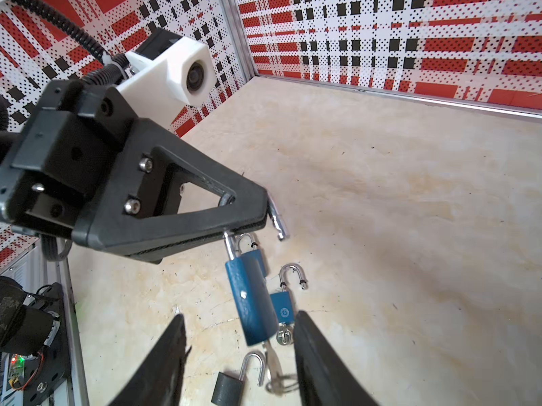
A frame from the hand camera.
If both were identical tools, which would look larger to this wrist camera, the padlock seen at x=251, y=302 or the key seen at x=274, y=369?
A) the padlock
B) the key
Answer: A
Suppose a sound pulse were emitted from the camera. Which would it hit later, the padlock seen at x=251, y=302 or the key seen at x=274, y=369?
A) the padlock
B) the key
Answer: B
